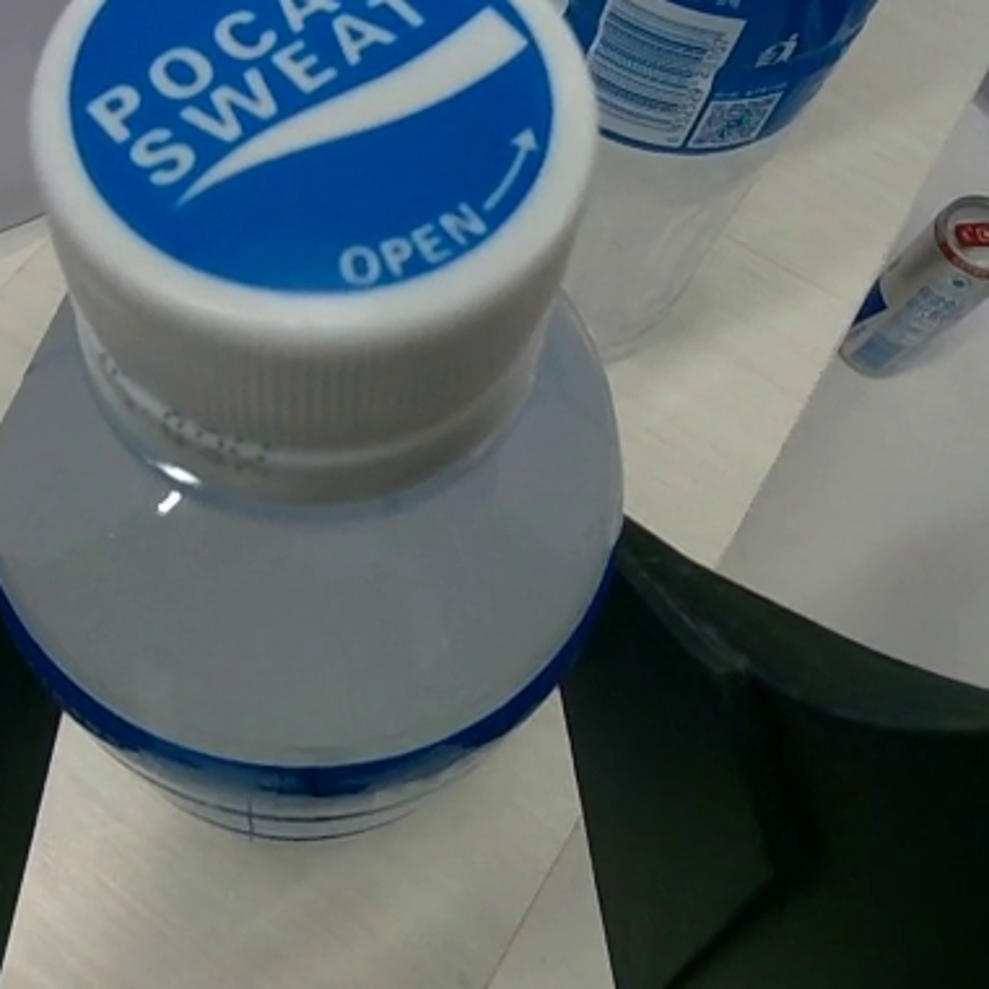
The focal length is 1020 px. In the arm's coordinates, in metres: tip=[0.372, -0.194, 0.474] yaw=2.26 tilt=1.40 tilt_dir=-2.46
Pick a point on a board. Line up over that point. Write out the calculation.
Board: at (286, 912)
Spot straight below the gripper: (317, 500)
Error right in the image ≈ -0.004 m
Error up in the image ≈ -0.050 m
Image right, in the arm's axes = (cos(yaw), sin(yaw)) = (cos(2.26), sin(2.26)) = (-0.636, 0.772)
Image up, in the arm's axes = (-sin(yaw), cos(yaw)) = (-0.772, -0.636)
Move = error right × image right + error up × image up = -0.004 × (-0.636, 0.772) + (-0.050) × (-0.772, -0.636) = (0.041, 0.029) m
New position = tip + move = (0.372, -0.194) + (0.041, 0.029) = (0.413, -0.165) m
Distance to move = √(0.041² + 0.029²) = 0.050 m
Lined up before the move (within 0.02 m)? 0.050 ≥ 0.02, so no
